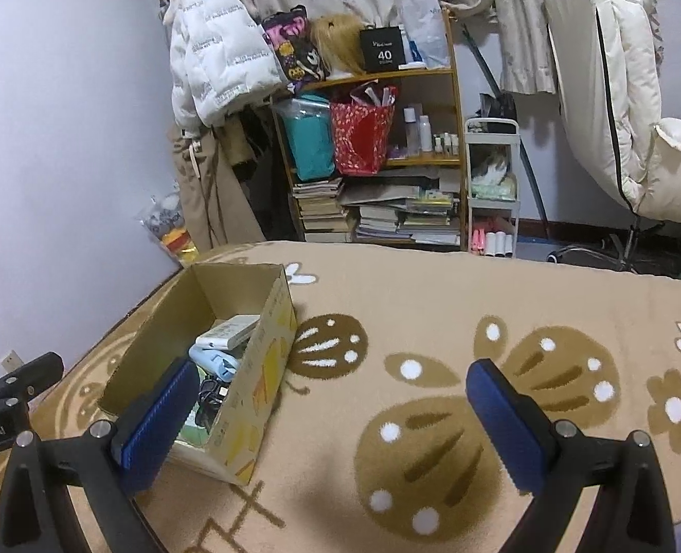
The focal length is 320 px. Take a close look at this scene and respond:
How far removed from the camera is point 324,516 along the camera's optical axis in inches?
8.97

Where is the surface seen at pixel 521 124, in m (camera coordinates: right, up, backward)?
(0.733, 0.605, -1.021)

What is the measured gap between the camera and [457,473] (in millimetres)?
241

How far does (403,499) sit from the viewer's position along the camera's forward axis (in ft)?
0.76

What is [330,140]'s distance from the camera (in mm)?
1048

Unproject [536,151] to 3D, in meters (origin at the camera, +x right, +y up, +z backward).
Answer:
(0.814, 0.510, -1.056)

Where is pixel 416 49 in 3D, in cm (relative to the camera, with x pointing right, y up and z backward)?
(25.8, 74.6, -83.1)

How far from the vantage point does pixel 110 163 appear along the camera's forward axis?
993 mm

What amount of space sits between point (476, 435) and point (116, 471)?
309 millimetres

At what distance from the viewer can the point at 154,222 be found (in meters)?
1.13

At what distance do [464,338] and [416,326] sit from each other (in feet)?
0.22

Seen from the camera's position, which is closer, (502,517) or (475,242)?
(502,517)

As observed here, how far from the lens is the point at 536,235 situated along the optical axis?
124.7 centimetres

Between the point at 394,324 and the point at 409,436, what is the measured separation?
0.534 feet

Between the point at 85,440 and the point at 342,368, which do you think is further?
the point at 342,368

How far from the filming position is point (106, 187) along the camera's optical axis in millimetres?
1000

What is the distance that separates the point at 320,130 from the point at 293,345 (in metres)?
0.84

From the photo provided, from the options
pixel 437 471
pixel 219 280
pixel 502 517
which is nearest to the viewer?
pixel 502 517

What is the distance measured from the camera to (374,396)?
33.3 cm

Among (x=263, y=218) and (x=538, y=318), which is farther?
(x=263, y=218)

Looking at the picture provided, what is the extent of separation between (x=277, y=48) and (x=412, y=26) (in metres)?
0.46

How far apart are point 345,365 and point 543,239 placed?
1.29 metres

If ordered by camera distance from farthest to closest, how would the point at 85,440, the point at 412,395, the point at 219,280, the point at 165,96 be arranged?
the point at 165,96 → the point at 219,280 → the point at 412,395 → the point at 85,440
